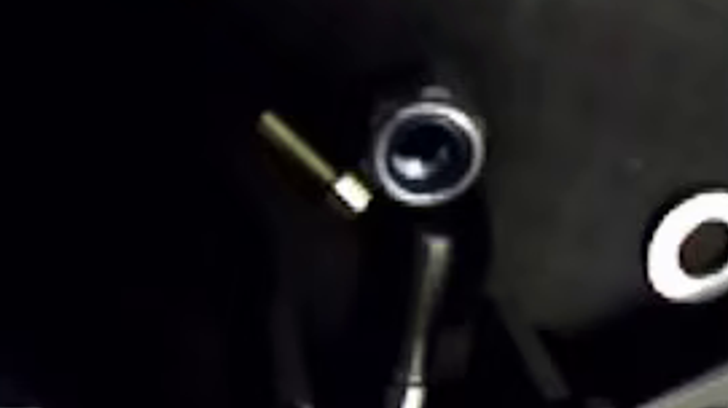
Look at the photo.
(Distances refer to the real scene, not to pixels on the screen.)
Give me the direct distance from the spot at <667, 148> to the spot at <707, 395>. Round it. Spell it out. -> seven centimetres
depth of the spot at <458, 366>
Round it. Spell it out. -> nineteen centimetres
Which is at a greater distance from the camera, the spot at <476, 33> or the spot at <707, 395>? -> the spot at <707, 395>
how far apart the spot at <406, 347> and the spot at <476, 33>
Round it. Spell it out. -> six centimetres
